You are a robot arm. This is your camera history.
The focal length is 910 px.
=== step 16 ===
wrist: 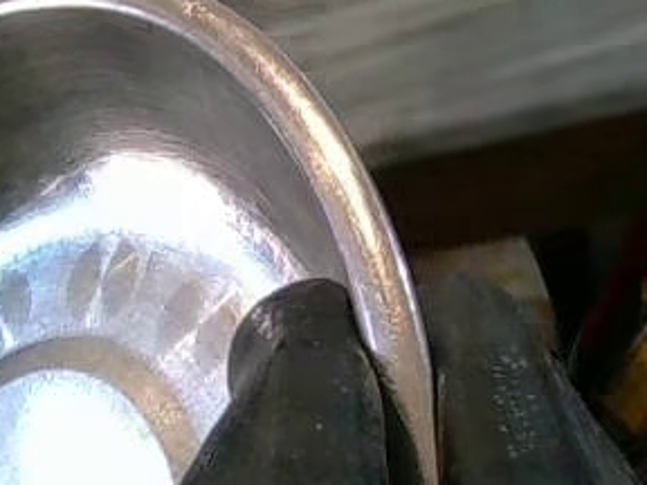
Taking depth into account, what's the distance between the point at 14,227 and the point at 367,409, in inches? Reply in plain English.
About 4.5 in apart.
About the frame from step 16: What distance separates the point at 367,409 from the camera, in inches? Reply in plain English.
It's roughly 2.8 in from the lens.
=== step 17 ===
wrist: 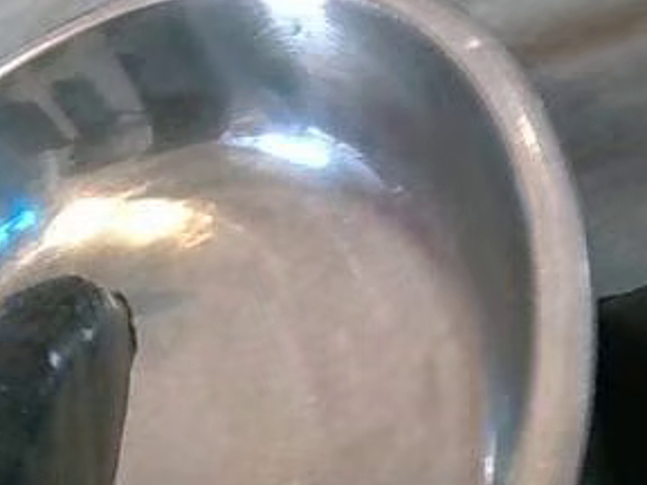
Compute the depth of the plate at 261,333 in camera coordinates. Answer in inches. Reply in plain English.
5.8 in or so.
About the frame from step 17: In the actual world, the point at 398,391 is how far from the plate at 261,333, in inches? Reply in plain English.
I'd say 1.2 in.
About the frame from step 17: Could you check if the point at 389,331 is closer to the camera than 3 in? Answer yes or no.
No.
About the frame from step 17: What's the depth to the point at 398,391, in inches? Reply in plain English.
The depth is 4.9 in.
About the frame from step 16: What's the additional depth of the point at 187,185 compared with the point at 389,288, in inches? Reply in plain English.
Just about 2.5 in.
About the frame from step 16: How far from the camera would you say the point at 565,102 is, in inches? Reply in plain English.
17.9 in from the camera.
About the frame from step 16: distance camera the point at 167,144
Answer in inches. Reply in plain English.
Close to 5.6 in.
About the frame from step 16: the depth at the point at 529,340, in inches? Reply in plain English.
3.2 in or so.
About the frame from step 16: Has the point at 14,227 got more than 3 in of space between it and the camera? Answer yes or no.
Yes.
